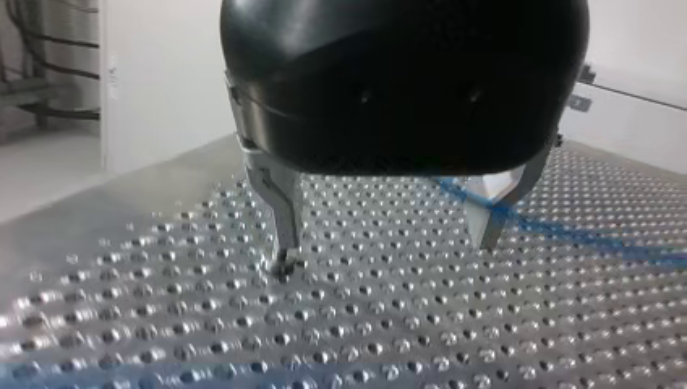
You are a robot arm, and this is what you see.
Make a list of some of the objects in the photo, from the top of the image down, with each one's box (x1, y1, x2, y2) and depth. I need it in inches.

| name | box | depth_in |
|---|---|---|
| black cable | [19, 104, 100, 122] | 71.5 |
| blue rope | [433, 178, 687, 269] | 15.9 |

